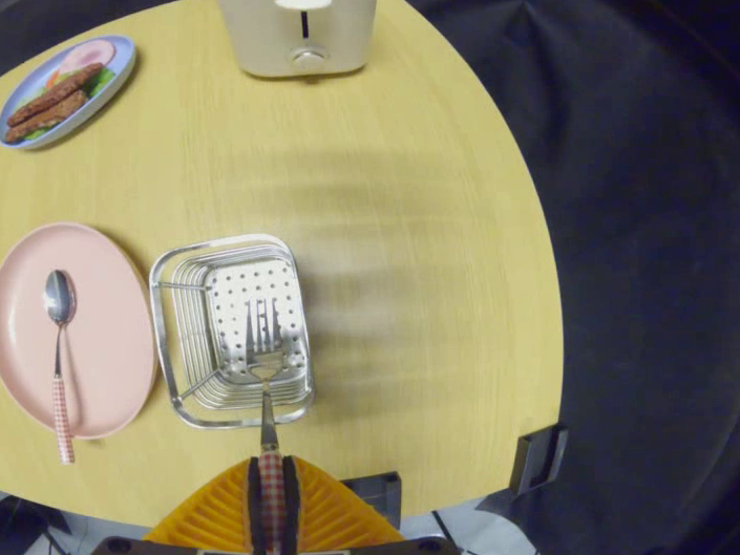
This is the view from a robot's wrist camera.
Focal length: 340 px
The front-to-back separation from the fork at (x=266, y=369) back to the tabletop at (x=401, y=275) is 3.7 cm.
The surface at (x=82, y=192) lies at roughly 22.3 cm from the camera.
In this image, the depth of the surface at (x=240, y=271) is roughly 24.8 cm.
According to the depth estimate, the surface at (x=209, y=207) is 25.1 cm from the camera.
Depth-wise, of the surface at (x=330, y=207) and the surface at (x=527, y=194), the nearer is the surface at (x=330, y=207).
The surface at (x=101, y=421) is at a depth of 19.8 cm.
